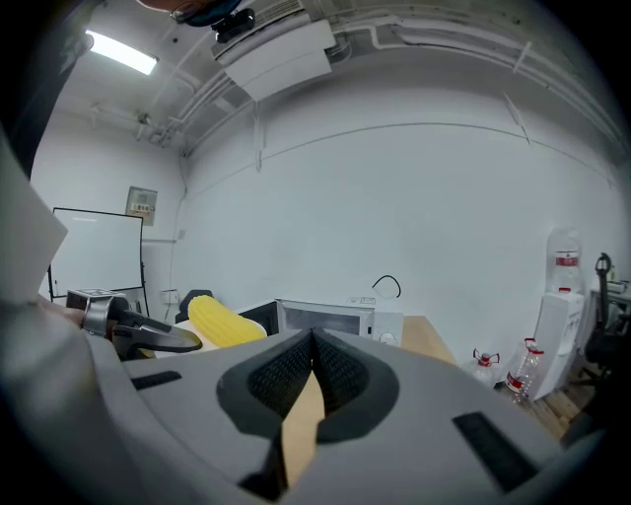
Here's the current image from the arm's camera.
Operator: Work out how far the corn located at column 225, row 323 is from the camera's viewpoint.
Robot: roughly 16.7 centimetres
Operator: Is the spot at column 382, row 319 out past 49 centimetres from the camera?
Robot: nope
Operator: I'd like the distance from the camera to the spot at column 373, row 239.
Robot: roughly 89.2 centimetres
Operator: Guess how far the spot at column 342, row 166 is from the lens.
Robot: roughly 97.0 centimetres
Operator: What's the 3D distance the corn located at column 225, row 323 to the spot at column 373, row 239?
Robot: roughly 88.9 centimetres
Operator: Can you measure the spot at column 190, row 335 to the spot at column 364, row 232?
Robot: roughly 93.5 centimetres
Operator: Can you estimate how far the spot at column 320, row 157 is from the spot at column 342, row 166?
Robot: roughly 20.0 centimetres
